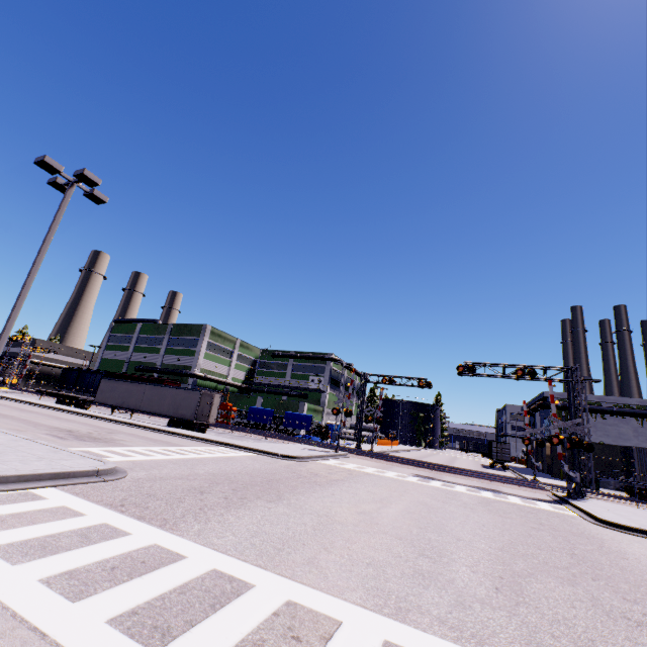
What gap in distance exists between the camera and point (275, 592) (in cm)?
483

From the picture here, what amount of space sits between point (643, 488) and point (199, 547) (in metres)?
33.9

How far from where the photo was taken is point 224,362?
5756 centimetres

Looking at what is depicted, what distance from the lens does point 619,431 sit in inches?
1570

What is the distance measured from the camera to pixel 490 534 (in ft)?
32.9

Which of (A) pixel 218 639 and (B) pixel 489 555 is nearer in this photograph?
(A) pixel 218 639

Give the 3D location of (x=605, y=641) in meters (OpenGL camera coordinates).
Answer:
(4.25, -4.80, -4.89)

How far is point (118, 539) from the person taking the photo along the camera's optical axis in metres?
5.80

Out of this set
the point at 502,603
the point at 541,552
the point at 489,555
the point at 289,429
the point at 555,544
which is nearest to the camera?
the point at 502,603

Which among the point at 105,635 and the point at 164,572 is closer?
the point at 105,635

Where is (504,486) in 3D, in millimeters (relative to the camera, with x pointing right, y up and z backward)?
(13375, -12034, -23844)

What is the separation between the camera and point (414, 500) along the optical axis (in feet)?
44.2

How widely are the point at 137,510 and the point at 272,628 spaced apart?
197 inches

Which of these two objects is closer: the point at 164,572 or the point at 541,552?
the point at 164,572

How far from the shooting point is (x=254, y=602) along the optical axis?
4.52 meters

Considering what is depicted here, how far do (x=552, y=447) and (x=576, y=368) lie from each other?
2426 cm

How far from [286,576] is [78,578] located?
9.80 feet

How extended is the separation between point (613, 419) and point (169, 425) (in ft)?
169

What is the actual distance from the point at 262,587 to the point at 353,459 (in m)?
23.8

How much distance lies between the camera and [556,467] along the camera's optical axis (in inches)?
1601

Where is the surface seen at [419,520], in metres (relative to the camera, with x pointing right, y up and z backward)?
(3.08, -6.33, -10.42)

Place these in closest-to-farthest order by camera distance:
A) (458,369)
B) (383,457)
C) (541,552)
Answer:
1. (541,552)
2. (458,369)
3. (383,457)

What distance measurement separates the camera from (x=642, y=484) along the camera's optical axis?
24.8 metres
